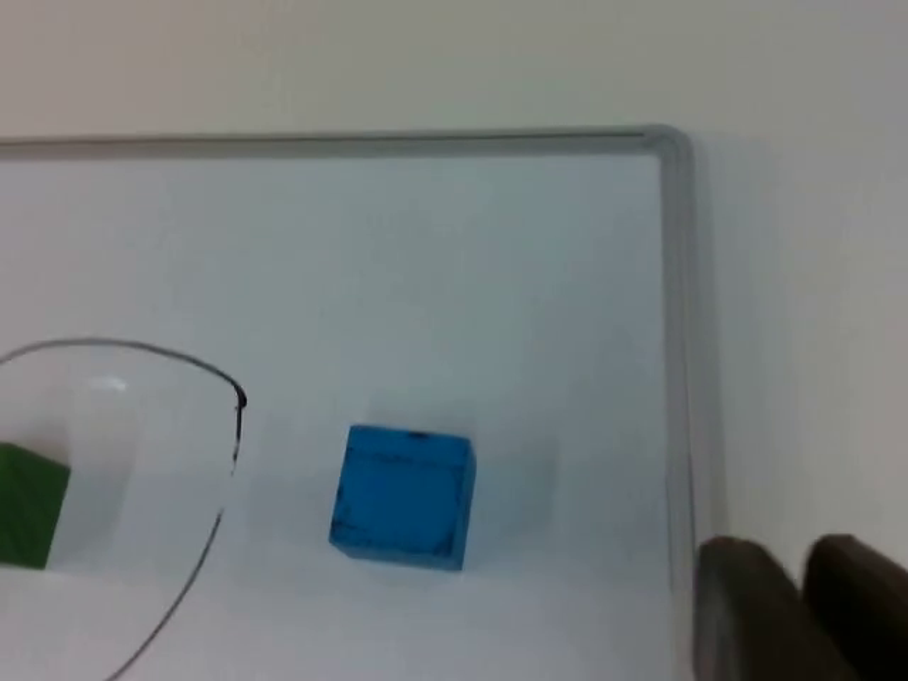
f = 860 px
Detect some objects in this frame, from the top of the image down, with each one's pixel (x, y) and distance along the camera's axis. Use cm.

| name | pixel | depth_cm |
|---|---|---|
| whiteboard | [522, 297] | 42.7 |
| blue cube | [405, 497] | 34.2 |

